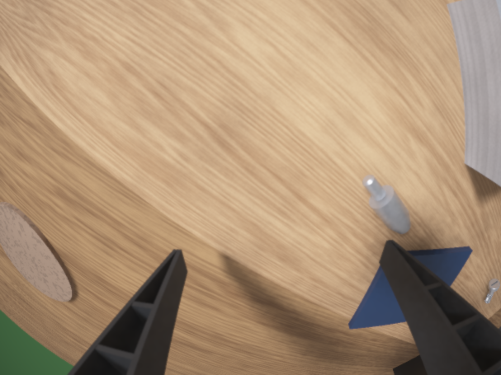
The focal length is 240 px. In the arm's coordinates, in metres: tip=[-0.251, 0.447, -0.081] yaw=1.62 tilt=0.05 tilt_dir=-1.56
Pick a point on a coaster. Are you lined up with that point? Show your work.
Coaster: pixel (34, 254)
Spot straight below the gripper: (285, 233)
Gap right in the image ≈ -0.182 m
Gap up in the image ≈ -0.034 m
Image right, in the arm's axes = (cos(yaw), sin(yaw)) = (cos(1.62), sin(1.62)) = (-0.049, 0.999)
Image up, in the arm's axes = (-sin(yaw), cos(yaw)) = (-0.999, -0.049)
Move = gap right * image right + gap up * image up = -0.182 * (-0.049, 0.999) + (-0.034) * (-0.999, -0.049) = (0.043, -0.180) m
New position = tip + move = (-0.251, 0.447) + (0.043, -0.180) = (-0.208, 0.267) m
Distance to move = sqrt(0.043^2 + (-0.180)^2) = 0.185 m
Lined up (within 0.02 m)? 0.185 >= 0.02, so no
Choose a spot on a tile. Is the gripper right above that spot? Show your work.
Tile: pixel (383, 298)
Spot straight below the gripper: (285, 233)
Gap right in the image ≈ 0.060 m
Gap up in the image ≈ -0.049 m
Image right, in the arm's axes = (cos(yaw), sin(yaw)) = (cos(1.62), sin(1.62)) = (-0.049, 0.999)
Image up, in the arm's axes = (-sin(yaw), cos(yaw)) = (-0.999, -0.049)
Move = gap right * image right + gap up * image up = 0.060 * (-0.049, 0.999) + (-0.049) * (-0.999, -0.049) = (0.046, 0.062) m
New position = tip + move = (-0.251, 0.447) + (0.046, 0.062) = (-0.205, 0.509) m
Distance to move = sqrt(0.046^2 + 0.062^2) = 0.077 m
Lined up (within 0.02 m)? 0.077 >= 0.02, so no
